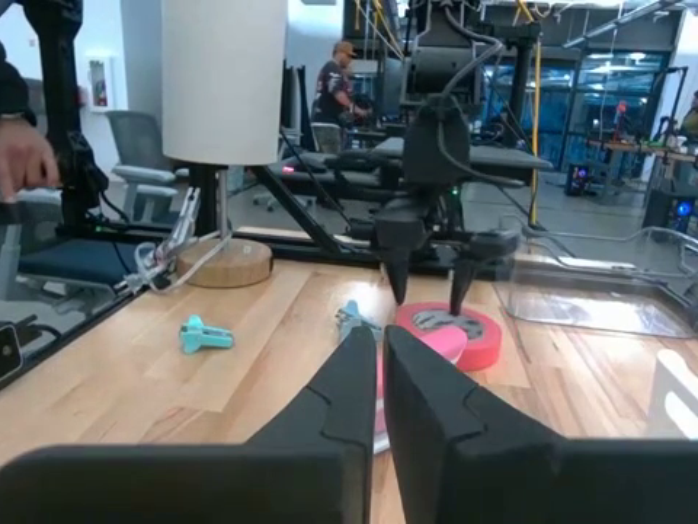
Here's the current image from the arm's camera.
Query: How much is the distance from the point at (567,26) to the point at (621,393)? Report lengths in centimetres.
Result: 590.1
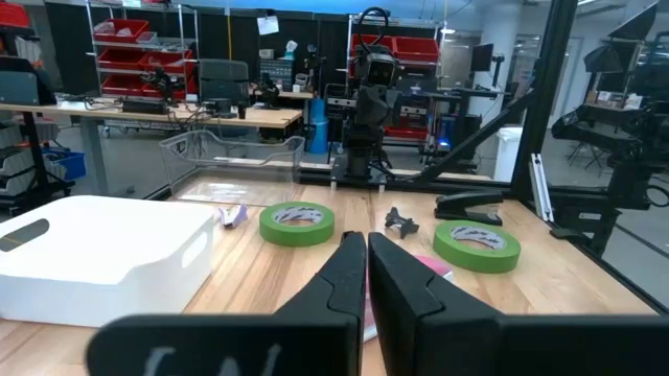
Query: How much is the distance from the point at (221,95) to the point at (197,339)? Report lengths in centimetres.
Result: 374.4
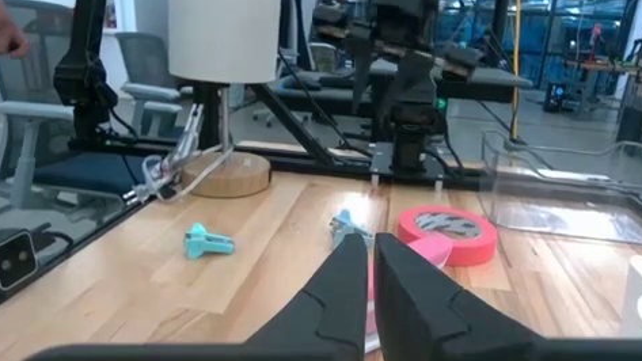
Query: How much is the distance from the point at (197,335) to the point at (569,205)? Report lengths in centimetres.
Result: 48.8
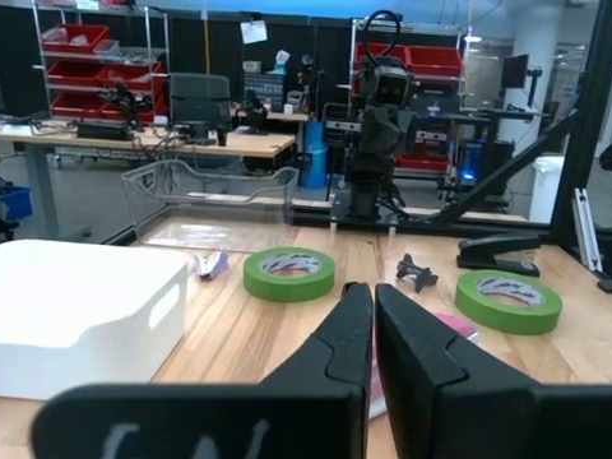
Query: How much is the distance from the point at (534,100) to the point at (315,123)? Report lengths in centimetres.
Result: 224.7
